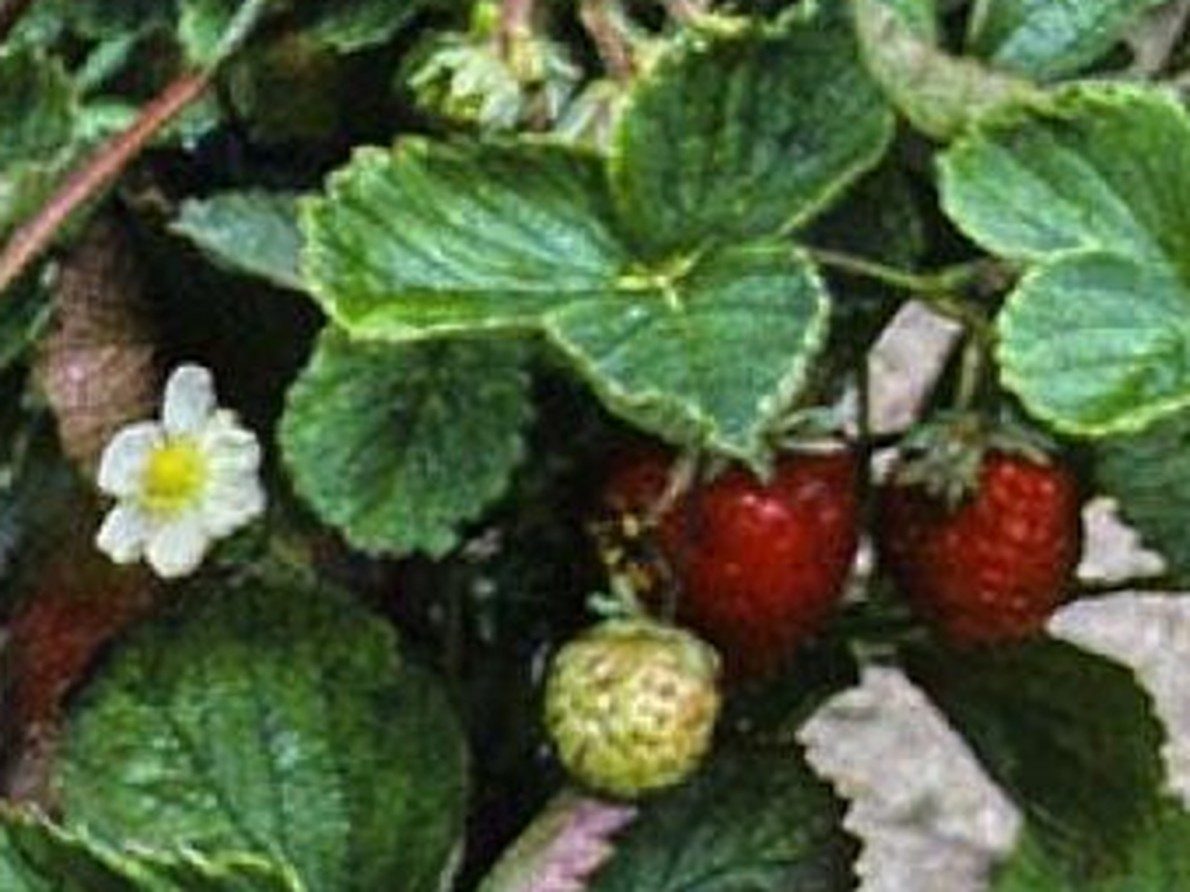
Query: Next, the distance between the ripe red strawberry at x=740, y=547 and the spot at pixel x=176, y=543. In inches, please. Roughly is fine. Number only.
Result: 3
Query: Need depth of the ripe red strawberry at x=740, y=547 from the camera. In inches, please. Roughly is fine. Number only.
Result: 42
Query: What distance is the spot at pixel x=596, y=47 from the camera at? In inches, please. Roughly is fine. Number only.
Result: 43
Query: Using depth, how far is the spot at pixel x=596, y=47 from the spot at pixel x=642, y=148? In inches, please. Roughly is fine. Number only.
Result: 2
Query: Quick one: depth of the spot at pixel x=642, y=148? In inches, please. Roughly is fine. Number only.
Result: 41
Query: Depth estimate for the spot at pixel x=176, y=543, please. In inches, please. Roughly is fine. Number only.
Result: 43
